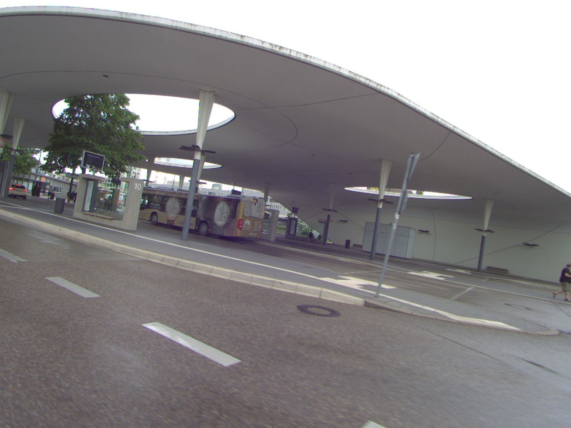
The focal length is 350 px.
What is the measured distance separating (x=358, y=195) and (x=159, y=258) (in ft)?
125

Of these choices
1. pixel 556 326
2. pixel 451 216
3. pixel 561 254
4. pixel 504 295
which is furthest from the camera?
pixel 451 216

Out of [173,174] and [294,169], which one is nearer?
[294,169]

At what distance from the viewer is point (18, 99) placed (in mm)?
24436

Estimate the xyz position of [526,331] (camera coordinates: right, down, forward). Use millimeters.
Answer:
(5352, 2517, 7887)

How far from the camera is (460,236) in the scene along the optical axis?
4260cm

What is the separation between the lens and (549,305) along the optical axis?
14.3 m

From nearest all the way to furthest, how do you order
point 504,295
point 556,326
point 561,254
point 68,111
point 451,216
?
point 556,326 < point 504,295 < point 68,111 < point 561,254 < point 451,216

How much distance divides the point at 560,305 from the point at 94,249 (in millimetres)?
18438

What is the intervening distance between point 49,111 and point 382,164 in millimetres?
26700

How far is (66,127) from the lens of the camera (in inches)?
936

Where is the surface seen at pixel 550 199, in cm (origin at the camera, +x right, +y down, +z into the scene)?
(2179, -113, 2954)

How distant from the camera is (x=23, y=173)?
2619 inches

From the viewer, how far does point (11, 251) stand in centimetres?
828

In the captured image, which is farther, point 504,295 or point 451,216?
point 451,216

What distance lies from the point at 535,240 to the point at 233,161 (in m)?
33.1

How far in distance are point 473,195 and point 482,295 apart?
20055 millimetres

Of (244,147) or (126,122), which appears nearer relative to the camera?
(126,122)

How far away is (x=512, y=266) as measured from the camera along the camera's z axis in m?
39.5

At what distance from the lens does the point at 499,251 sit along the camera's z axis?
132ft

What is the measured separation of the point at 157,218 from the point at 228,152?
26.1 feet

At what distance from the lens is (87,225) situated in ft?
55.1

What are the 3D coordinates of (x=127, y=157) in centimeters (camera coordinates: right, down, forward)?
(-1151, -394, 2541)
